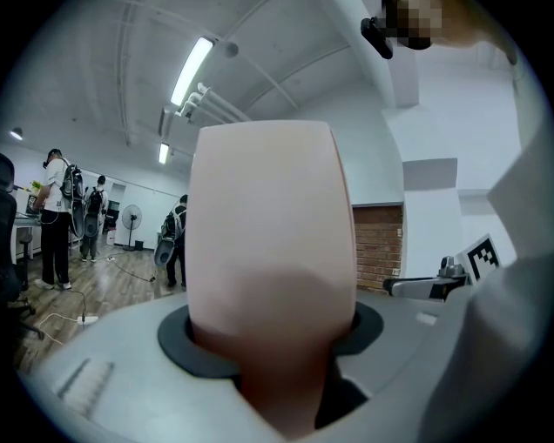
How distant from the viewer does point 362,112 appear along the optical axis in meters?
1.01

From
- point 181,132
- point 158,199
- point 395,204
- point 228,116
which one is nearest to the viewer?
point 395,204

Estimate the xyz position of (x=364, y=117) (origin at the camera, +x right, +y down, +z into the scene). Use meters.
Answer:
(0.910, -1.073, 0.996)

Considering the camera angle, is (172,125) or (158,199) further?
(158,199)

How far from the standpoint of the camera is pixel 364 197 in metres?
0.95

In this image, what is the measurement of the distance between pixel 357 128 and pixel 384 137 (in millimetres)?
304

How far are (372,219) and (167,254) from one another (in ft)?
9.22

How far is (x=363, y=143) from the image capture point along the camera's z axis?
3.257 ft

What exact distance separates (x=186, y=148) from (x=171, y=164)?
1.54 metres

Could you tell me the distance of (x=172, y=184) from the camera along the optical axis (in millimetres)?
3954

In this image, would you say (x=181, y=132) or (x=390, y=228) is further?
(x=181, y=132)

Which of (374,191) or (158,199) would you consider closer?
(374,191)

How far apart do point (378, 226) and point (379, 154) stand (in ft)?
2.06

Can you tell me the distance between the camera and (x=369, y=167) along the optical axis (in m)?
0.94

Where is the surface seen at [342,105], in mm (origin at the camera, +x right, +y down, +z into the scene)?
(801, -1405, 1179)

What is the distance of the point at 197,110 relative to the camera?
1.71 meters

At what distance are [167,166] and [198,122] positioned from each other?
3.22 meters

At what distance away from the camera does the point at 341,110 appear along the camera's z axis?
3.873ft

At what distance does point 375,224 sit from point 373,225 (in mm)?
23

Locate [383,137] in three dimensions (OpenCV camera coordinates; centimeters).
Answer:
(97.0, -76.4, 87.0)

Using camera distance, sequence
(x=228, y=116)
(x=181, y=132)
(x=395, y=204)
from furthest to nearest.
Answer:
(x=181, y=132) > (x=228, y=116) > (x=395, y=204)

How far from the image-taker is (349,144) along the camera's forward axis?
1.08 meters

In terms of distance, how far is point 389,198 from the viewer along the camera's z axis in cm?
81.5
